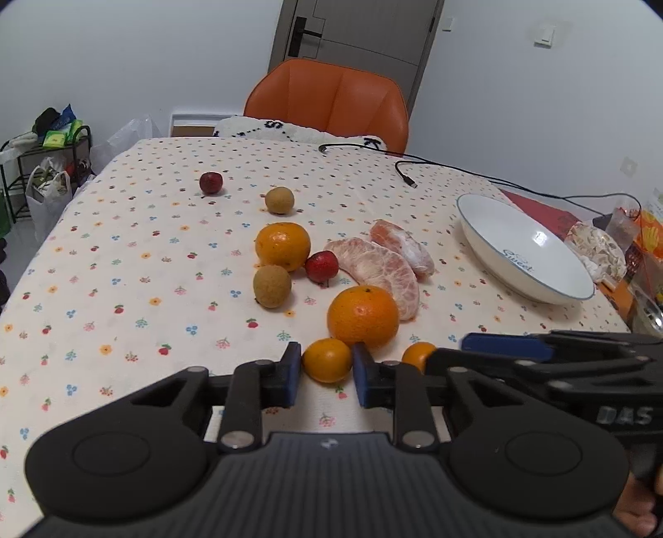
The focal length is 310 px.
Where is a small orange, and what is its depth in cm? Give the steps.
Position in the image: (327, 359)
Edges: (327, 337), (327, 384)
Apparent span = 384 - 337 = 47 px
Physical span ≈ 2.5 cm
Depth = focal length · physical span / apparent span = 310 · 2.5 / 47 = 16.5 cm
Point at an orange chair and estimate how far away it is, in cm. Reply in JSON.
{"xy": [327, 104], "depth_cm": 81.9}
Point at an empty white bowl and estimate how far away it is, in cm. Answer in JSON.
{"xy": [524, 248], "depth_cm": 35.5}
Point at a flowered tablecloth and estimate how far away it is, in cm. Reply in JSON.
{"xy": [124, 290], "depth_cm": 17.3}
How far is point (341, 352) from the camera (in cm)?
15.5
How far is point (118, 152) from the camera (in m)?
1.127
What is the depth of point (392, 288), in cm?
21.5
